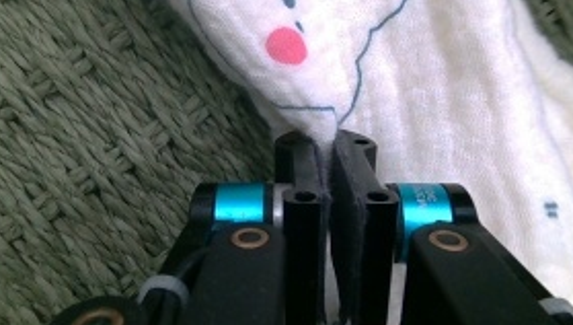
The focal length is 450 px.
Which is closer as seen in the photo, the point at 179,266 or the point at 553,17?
the point at 179,266

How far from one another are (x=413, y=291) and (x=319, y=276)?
0.016 metres

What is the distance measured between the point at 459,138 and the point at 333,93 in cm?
4.3

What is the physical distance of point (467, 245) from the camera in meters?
0.070

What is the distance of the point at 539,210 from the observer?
0.338 ft

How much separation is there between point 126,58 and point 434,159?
0.078 meters

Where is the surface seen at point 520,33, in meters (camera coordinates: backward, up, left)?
(-0.124, 0.036, -0.065)

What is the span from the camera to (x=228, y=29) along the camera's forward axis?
10.0 centimetres

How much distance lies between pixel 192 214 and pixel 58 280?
0.057 meters

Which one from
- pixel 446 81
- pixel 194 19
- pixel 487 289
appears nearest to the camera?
pixel 487 289

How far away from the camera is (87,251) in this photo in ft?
0.366

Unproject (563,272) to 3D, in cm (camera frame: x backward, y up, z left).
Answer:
(-10.5, -2.5, -6.4)

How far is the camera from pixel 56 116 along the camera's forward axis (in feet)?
0.345

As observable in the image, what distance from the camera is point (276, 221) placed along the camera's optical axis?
3.03 inches

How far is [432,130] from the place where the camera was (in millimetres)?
109

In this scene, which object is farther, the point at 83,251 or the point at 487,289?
the point at 83,251

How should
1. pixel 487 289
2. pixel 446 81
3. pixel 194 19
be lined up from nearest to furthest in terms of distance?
pixel 487 289
pixel 194 19
pixel 446 81

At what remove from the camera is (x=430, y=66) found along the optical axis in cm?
12.0

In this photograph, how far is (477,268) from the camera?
65 millimetres

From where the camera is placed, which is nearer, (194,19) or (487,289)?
(487,289)

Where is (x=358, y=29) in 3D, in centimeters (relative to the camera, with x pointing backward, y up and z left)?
(-11.5, 3.5, -1.9)
